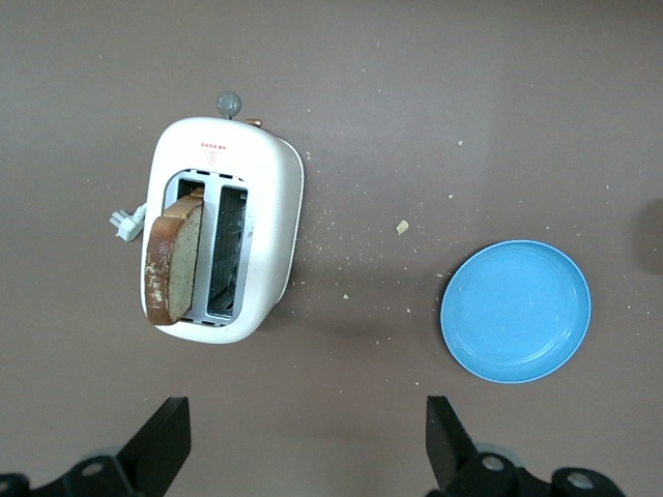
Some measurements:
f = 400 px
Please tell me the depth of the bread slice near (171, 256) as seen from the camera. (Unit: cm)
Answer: around 31.7 centimeters
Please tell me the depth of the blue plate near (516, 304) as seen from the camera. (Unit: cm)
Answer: around 54.4 centimeters
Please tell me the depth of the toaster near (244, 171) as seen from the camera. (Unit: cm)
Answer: around 37.1 centimeters
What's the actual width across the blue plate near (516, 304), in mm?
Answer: around 195 millimeters
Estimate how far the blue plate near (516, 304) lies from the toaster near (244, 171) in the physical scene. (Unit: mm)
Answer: around 401 millimeters
